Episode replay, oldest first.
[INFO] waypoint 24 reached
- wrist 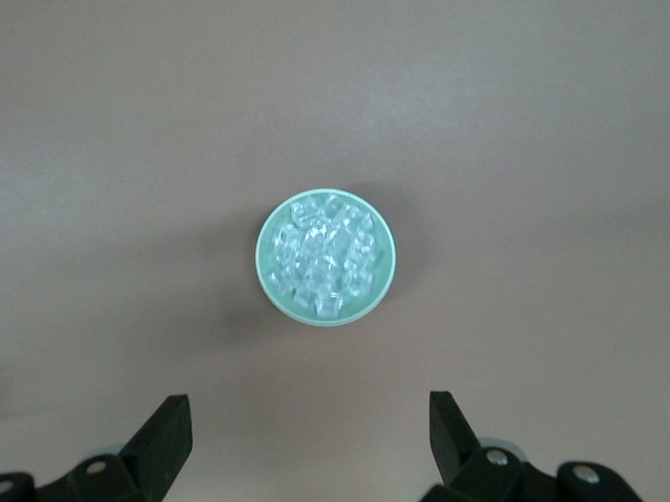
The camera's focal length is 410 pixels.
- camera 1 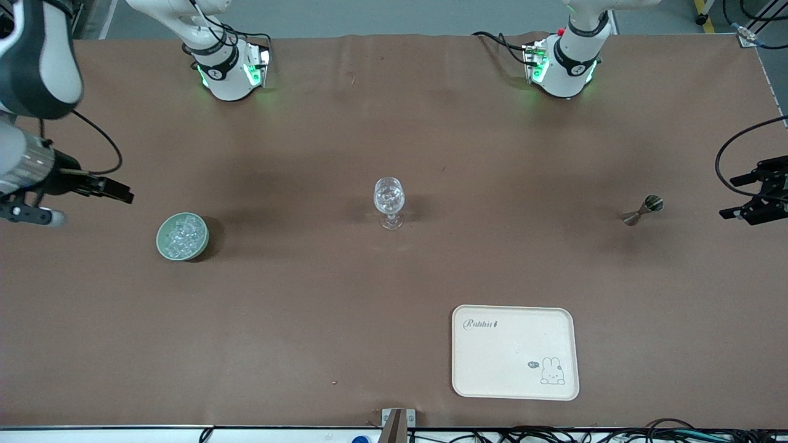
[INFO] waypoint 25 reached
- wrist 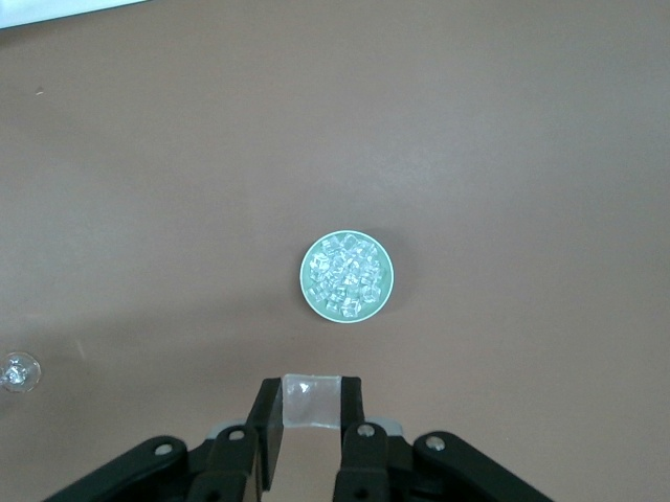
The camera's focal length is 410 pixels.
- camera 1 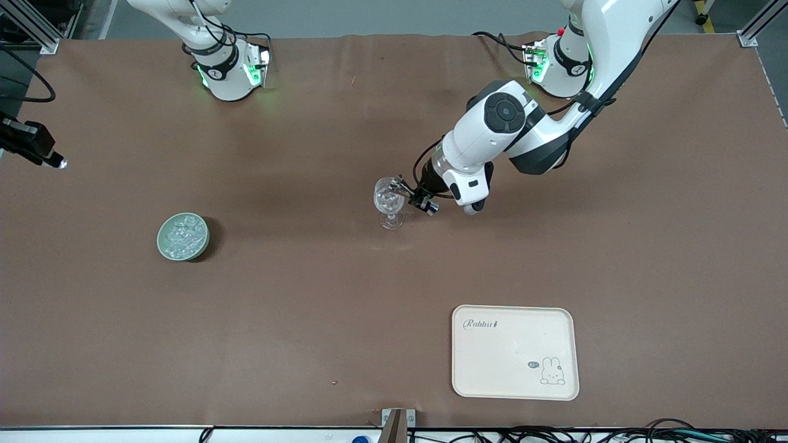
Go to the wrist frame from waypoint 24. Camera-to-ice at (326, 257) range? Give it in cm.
40.6 cm.
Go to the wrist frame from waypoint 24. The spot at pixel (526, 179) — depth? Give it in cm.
42.0 cm.
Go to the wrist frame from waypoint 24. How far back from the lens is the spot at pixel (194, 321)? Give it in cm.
45.6 cm.
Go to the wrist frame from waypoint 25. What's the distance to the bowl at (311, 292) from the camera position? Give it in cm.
59.5 cm.
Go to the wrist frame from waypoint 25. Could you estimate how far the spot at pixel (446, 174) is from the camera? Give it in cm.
61.6 cm.
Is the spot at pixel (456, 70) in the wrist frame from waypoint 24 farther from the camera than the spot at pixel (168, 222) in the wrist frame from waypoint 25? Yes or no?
No.
